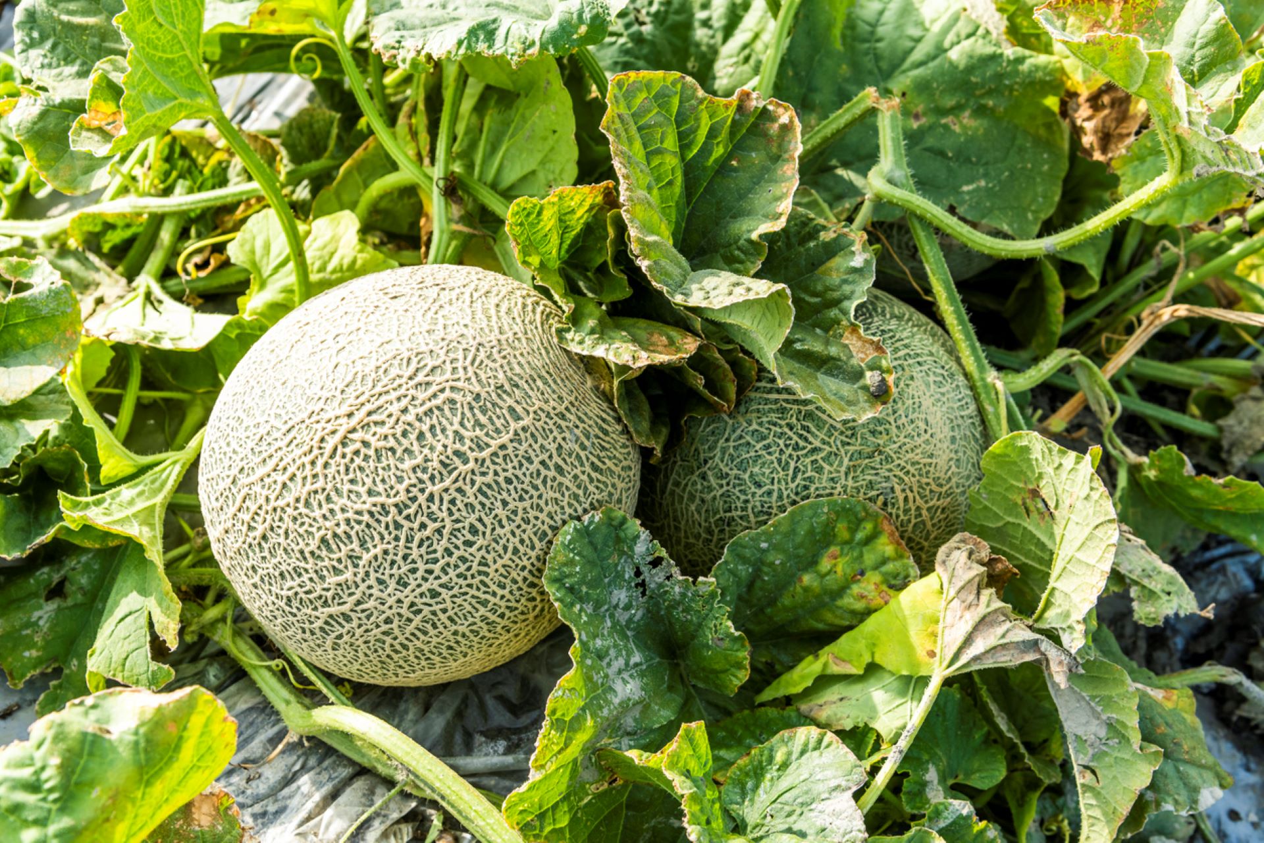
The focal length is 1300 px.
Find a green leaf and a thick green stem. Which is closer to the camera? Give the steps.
Green leaf: pixel (934, 627), depth: about 39.3 cm
Thick green stem: pixel (943, 286), depth: about 45.8 cm
Compare the depths: 39.3 < 45.8
Closer to the camera: green leaf
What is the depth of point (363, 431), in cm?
37.9
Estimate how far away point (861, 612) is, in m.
0.418
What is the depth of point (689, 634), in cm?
41.1
